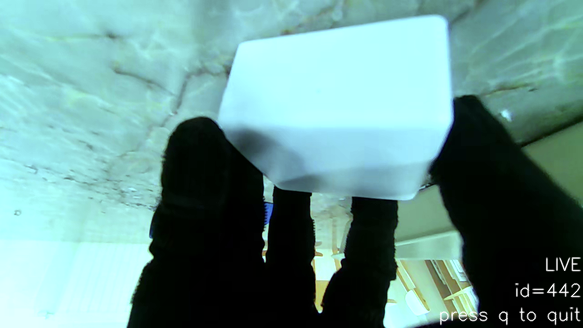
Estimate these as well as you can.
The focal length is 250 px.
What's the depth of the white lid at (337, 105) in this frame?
about 6.5 cm
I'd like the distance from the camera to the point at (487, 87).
about 9.8 cm
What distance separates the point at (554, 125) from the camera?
about 12.3 cm
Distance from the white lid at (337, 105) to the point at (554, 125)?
about 13.6 cm
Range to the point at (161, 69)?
about 8.7 cm
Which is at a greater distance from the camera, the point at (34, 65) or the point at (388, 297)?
the point at (388, 297)
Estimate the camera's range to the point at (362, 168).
about 8.3 cm
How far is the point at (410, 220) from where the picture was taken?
about 19.0 cm
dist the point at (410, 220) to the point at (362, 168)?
about 13.4 cm
